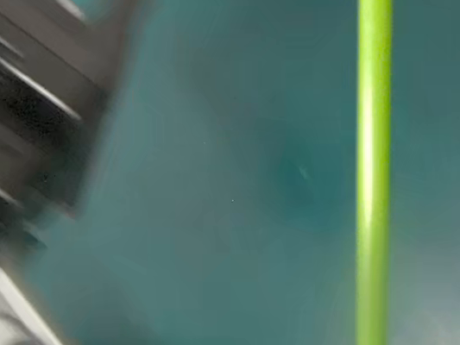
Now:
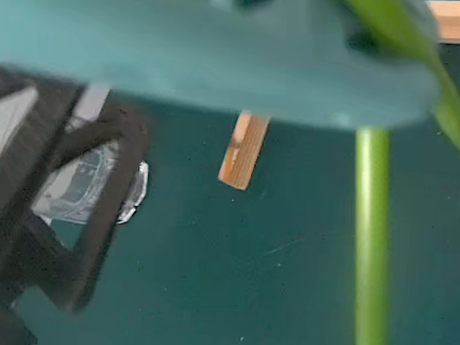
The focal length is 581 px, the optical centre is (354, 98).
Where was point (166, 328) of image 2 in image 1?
out of view
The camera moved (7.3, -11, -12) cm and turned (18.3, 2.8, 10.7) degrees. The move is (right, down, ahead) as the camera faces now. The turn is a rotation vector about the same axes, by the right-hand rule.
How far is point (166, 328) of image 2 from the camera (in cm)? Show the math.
Match in image 1: out of view, so can't triangulate
Depth by eye ≈ 44.6 cm
